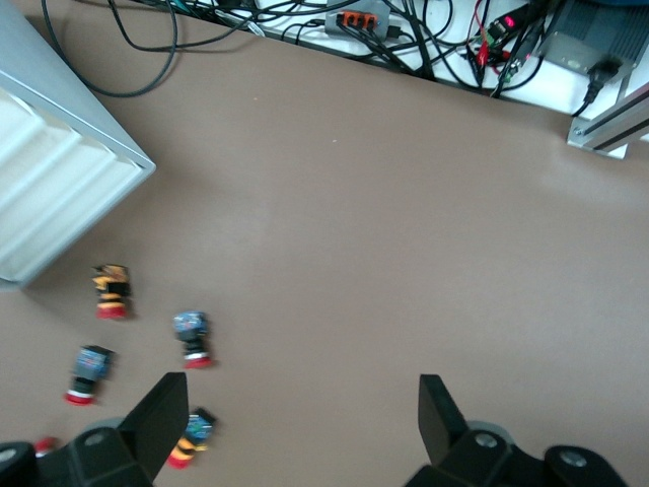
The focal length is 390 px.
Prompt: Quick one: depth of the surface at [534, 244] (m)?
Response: 0.554 metres

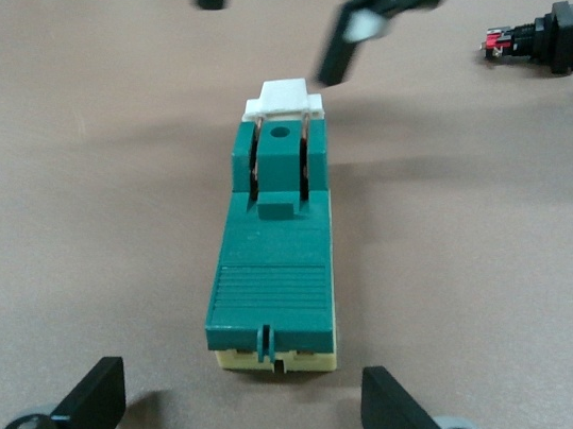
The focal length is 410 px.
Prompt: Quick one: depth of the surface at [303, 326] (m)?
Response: 0.131 metres

